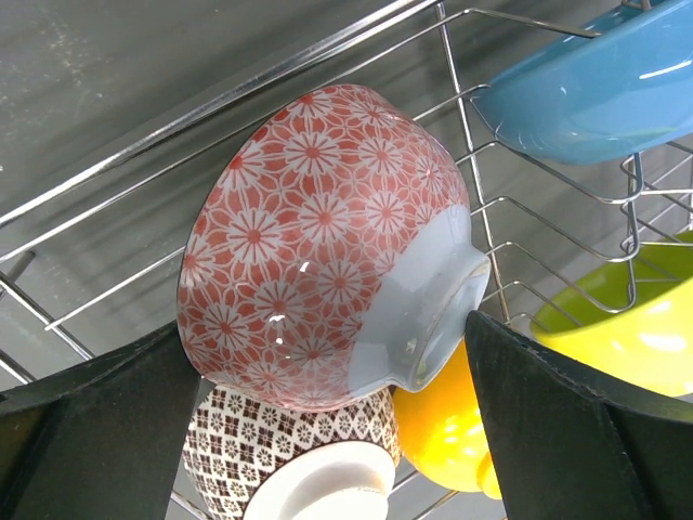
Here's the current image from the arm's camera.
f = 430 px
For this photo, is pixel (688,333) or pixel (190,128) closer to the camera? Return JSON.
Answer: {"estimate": "pixel (190,128)"}
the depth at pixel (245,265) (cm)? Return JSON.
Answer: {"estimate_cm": 10.4}
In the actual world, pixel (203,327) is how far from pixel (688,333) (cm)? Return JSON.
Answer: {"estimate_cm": 22.1}
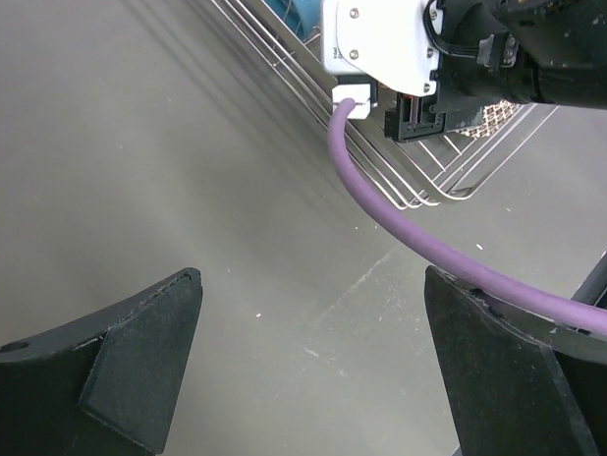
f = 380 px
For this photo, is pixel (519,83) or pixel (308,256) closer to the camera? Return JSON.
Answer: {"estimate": "pixel (519,83)"}
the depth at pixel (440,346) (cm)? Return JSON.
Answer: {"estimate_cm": 12.9}
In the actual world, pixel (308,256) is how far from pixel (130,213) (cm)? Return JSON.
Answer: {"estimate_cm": 17.0}
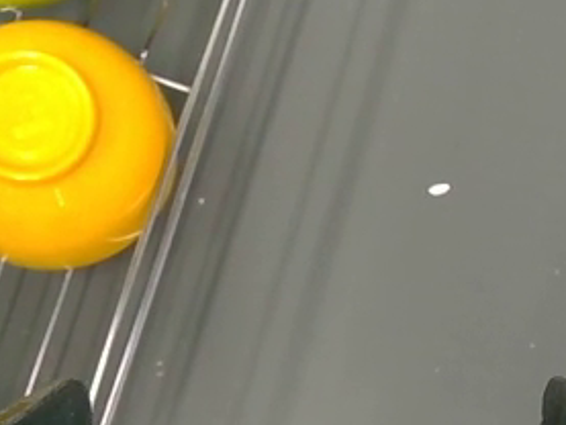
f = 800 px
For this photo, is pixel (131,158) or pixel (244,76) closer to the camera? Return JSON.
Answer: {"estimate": "pixel (131,158)"}
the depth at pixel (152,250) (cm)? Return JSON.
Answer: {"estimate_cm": 40.3}
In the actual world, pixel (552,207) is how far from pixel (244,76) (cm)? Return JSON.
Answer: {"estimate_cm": 18.0}
